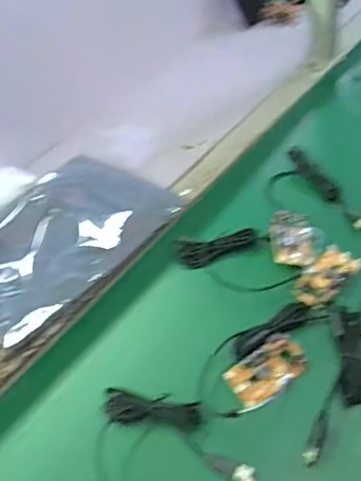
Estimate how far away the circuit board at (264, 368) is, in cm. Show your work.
Edges: (234, 395), (300, 346)
True span ≈ 8.3 cm
Span in the image = sqrt((300 - 234)^2 + (395 - 346)^2) = 82 px
Focal length ≈ 540 px
Distance = focal length * true span / span in the image = 540 * 8.3 / 82 = 54.7 cm
